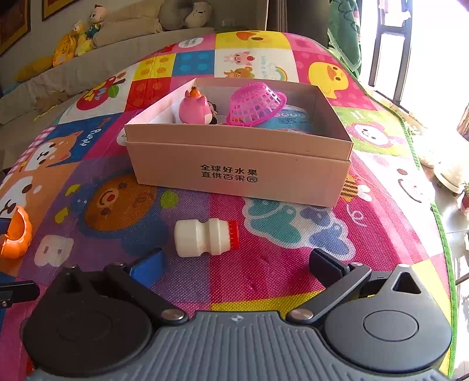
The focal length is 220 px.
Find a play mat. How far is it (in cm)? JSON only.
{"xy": [264, 278], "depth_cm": 14.2}
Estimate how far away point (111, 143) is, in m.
0.30
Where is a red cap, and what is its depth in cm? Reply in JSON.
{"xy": [234, 235], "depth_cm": 15.1}
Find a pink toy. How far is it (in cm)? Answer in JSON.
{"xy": [195, 110], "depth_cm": 24.1}
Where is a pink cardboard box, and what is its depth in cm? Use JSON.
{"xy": [240, 173], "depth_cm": 18.4}
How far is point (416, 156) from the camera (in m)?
0.29
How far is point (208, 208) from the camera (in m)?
0.19
